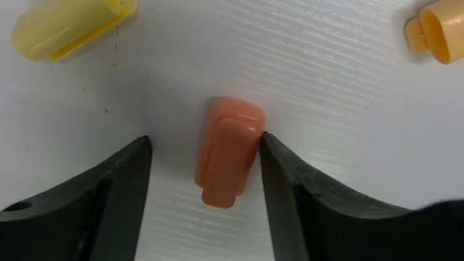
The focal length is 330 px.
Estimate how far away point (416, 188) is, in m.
0.159
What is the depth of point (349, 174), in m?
0.157
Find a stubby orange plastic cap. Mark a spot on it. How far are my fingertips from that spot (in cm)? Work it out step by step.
Where the fingertips would meet: pixel (205, 142), depth ≈ 14.9 cm
Stubby orange plastic cap: pixel (228, 158), depth ≈ 14.1 cm
Forward = object depth - fingertip depth = 14.1 - 14.9 = -0.8 cm
Right of the fingertips ≈ 1.0 cm
Down from the fingertips ≈ 0.6 cm
Distance = √(forward² + right² + down²) = √((-0.8)² + 1.0² + 0.6²) = 1.4 cm
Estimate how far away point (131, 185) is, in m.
0.116
